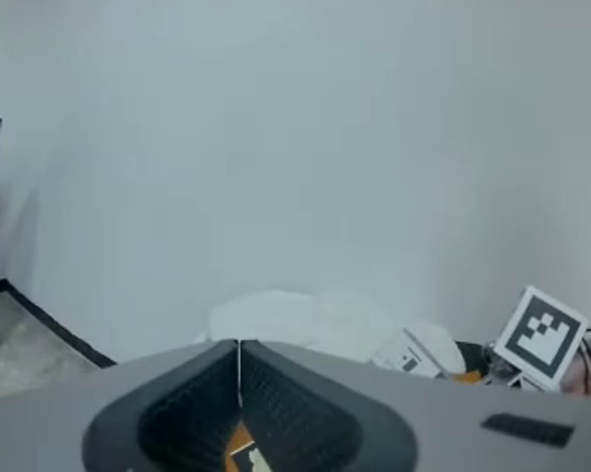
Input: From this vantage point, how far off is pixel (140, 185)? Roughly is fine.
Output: around 835 mm
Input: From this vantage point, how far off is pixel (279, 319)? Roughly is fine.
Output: around 623 mm
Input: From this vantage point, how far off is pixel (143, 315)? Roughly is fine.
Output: around 893 mm
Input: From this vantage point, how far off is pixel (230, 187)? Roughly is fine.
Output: around 781 mm
